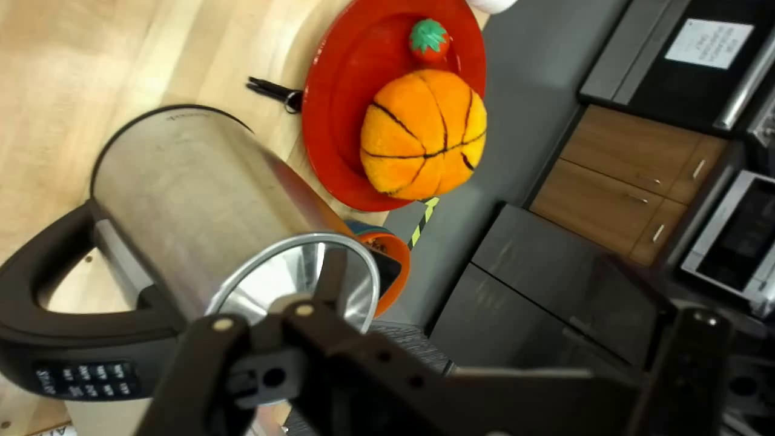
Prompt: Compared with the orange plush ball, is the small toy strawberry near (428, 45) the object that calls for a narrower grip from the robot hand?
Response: yes

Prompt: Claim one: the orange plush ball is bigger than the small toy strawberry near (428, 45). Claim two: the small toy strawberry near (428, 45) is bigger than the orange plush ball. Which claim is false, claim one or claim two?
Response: claim two

